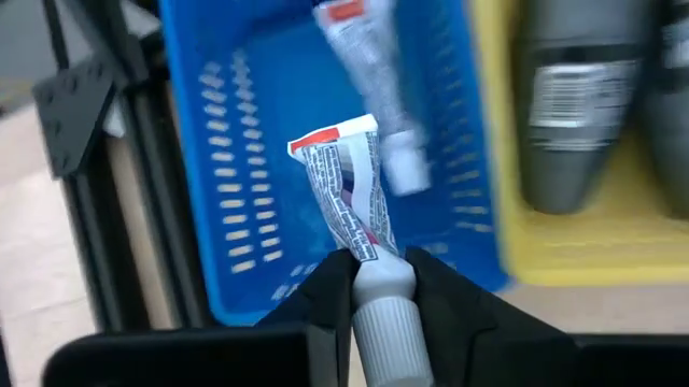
the small white tube near (345,199) camera depth (centimetres): 10.1
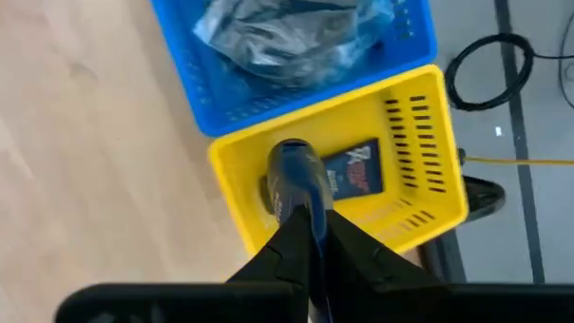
the dark flat packet near (353,173) camera depth (centimetres): 23.8
